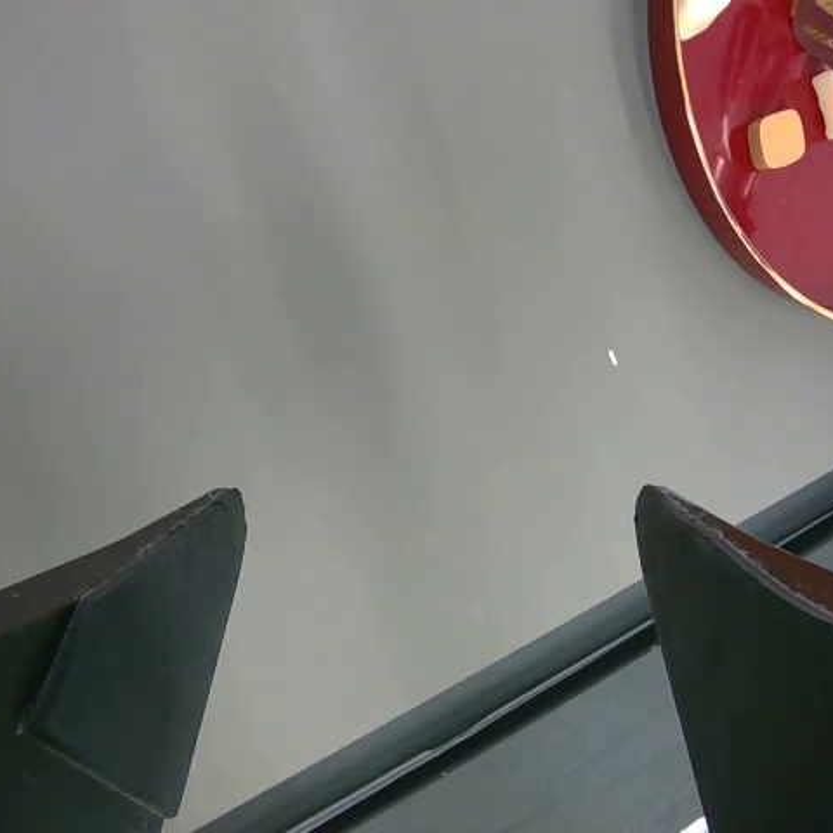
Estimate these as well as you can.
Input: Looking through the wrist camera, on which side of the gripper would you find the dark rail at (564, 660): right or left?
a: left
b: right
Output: b
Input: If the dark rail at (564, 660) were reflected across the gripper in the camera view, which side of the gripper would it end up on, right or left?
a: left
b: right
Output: a
